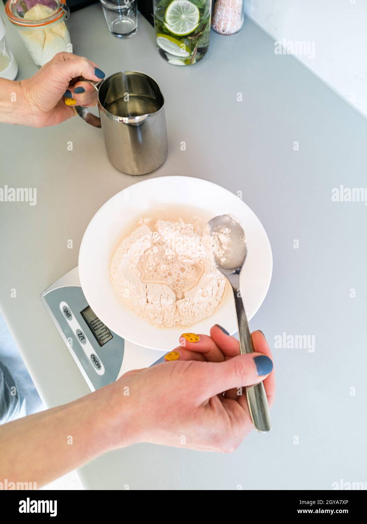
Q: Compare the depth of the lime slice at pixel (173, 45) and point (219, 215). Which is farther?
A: the lime slice at pixel (173, 45)
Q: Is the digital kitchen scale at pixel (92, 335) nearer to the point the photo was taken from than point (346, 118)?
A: yes
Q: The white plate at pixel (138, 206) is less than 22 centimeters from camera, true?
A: no
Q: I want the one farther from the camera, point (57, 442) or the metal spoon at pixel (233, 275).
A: the metal spoon at pixel (233, 275)
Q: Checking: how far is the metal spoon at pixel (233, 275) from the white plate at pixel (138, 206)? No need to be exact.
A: 12 centimeters
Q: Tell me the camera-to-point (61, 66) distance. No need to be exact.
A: 51 centimeters
